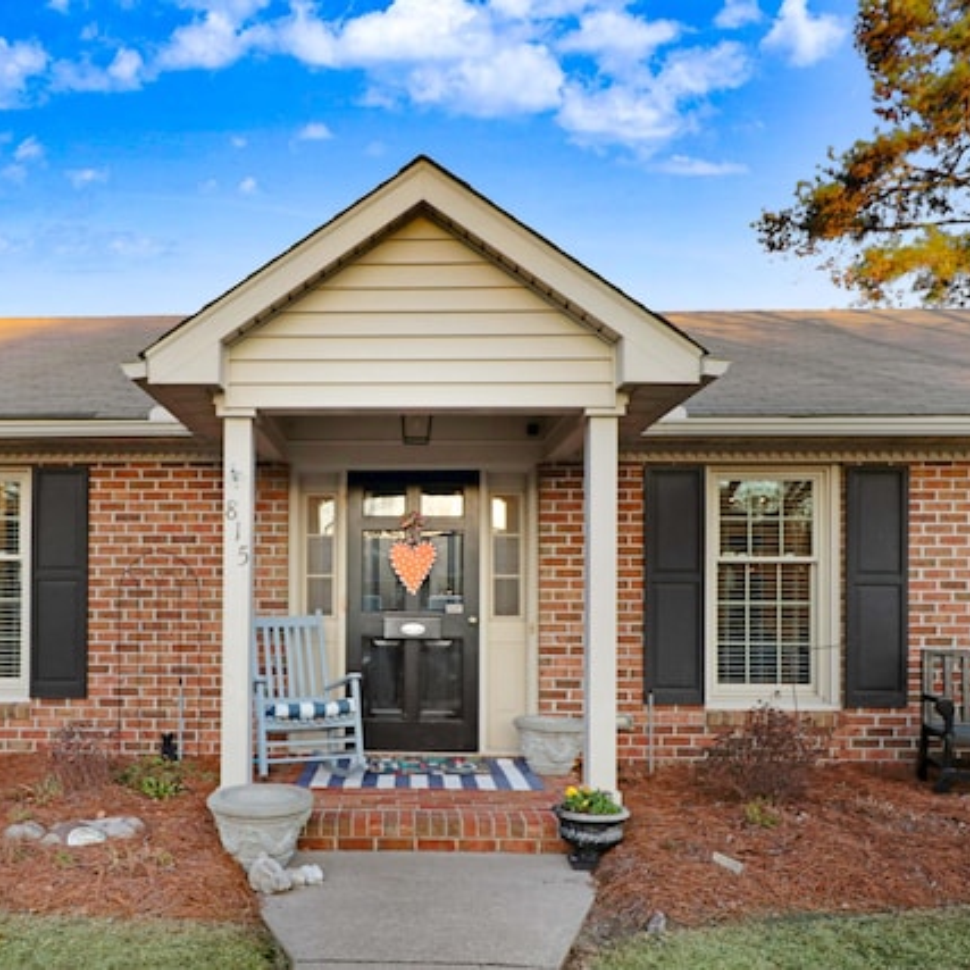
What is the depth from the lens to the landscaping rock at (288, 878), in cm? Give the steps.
Opposite edges: (246, 867), (323, 882)
True span parallel to the image plane ≈ 36.6 cm
Span in the image = √((323 - 246)² + (882 - 867)²) = 78 px
Focal length ≈ 910 px
Depth = focal length · true span / span in the image = 910 · 36.6 / 78 = 427.0 cm
